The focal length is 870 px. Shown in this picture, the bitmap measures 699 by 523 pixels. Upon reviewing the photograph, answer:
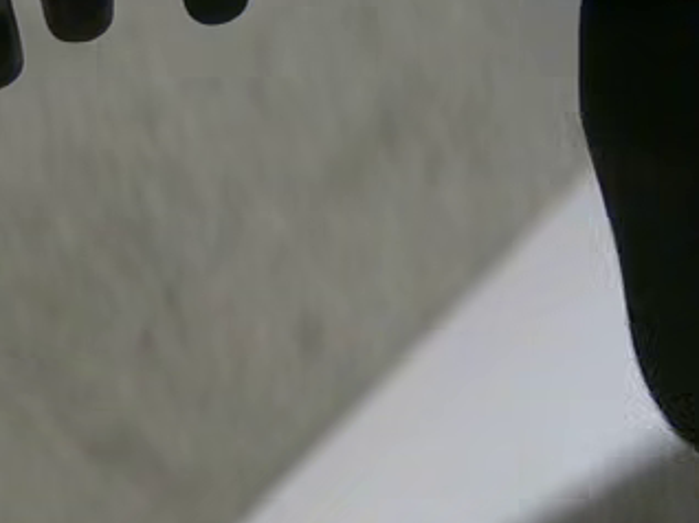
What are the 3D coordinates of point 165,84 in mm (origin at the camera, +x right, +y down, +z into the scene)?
(-145, -139, 678)

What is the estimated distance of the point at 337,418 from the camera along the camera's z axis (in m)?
0.699

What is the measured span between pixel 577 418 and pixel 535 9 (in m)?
0.569

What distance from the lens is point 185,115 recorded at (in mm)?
681

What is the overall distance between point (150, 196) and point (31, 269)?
10.9 centimetres

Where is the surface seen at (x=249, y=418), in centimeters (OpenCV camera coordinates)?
(-7.8, 12.2, 65.8)

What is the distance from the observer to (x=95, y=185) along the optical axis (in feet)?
2.066

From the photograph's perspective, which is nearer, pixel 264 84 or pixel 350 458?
pixel 350 458

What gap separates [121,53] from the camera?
2.174ft

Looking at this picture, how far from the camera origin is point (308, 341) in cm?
70.1

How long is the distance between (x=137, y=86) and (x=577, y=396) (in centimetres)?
39.8

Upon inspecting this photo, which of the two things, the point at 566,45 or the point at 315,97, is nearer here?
the point at 315,97

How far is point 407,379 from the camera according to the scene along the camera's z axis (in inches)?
27.16

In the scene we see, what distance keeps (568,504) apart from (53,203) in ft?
1.335

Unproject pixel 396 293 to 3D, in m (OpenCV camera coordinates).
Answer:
(0.039, 0.028, 0.757)

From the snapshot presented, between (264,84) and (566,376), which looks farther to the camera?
(264,84)

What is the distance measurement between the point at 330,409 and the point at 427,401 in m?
0.104

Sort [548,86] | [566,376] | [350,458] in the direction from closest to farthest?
[566,376], [350,458], [548,86]

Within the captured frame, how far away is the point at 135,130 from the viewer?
0.655m

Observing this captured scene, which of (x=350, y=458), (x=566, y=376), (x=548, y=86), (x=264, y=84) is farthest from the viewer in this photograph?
(x=548, y=86)

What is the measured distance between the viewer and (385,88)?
31.32 inches

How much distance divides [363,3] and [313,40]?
0.071 metres

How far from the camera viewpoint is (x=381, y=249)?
0.757 metres
